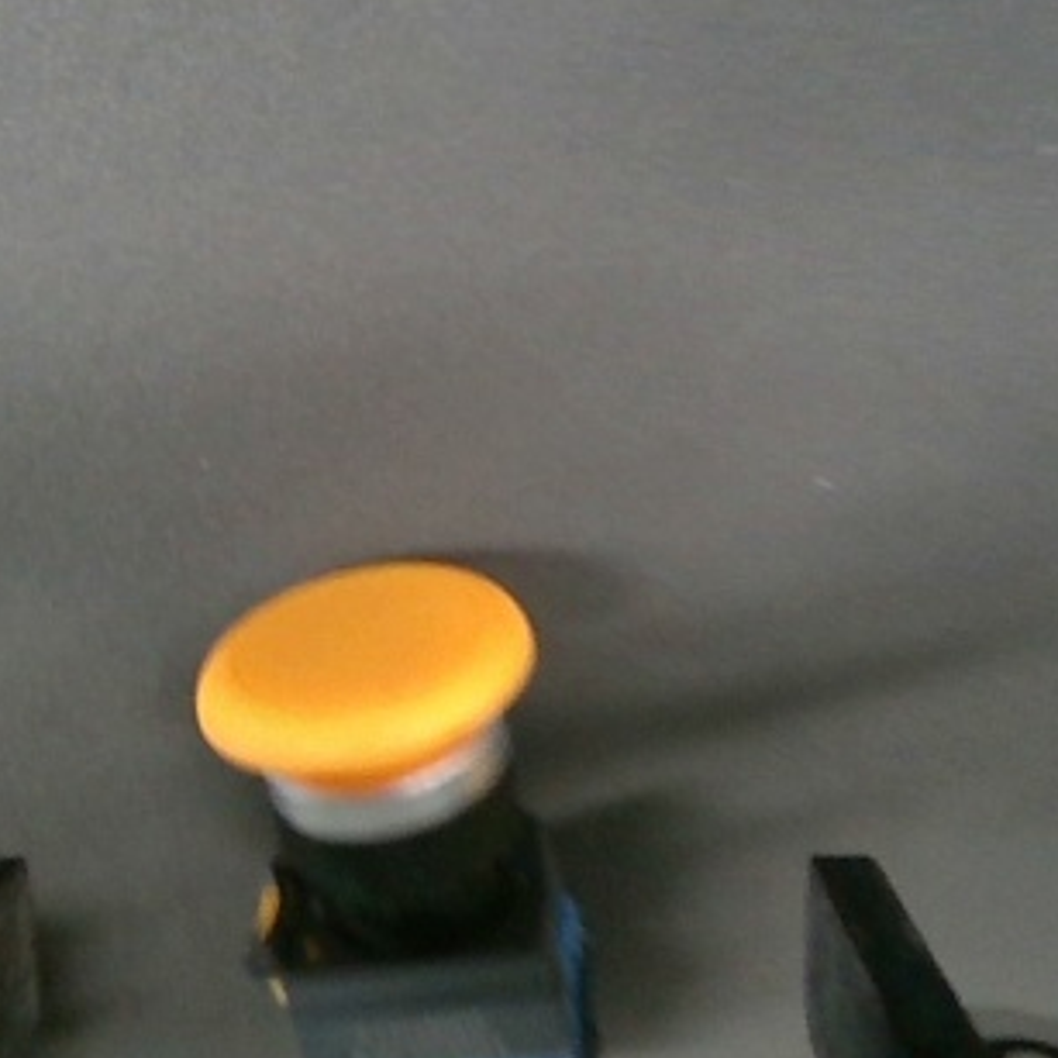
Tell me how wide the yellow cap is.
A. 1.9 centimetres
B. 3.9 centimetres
B
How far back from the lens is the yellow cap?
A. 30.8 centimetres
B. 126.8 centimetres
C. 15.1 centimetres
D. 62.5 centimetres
C
